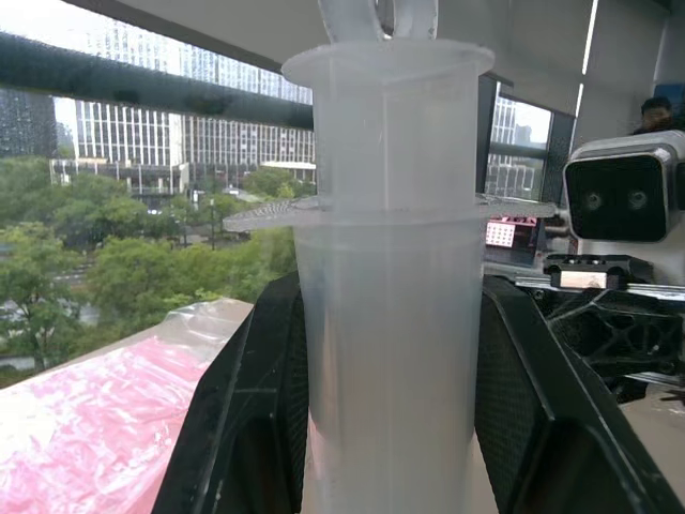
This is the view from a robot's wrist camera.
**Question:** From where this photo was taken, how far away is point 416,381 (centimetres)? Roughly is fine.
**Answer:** 8 cm

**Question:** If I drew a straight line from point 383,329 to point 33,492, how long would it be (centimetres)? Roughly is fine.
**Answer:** 34 cm

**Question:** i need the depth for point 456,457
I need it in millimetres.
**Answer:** 83 mm

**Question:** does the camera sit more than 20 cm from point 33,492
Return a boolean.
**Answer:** True

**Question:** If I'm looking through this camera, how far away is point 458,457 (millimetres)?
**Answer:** 83 mm

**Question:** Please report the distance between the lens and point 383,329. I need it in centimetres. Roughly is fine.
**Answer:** 7 cm

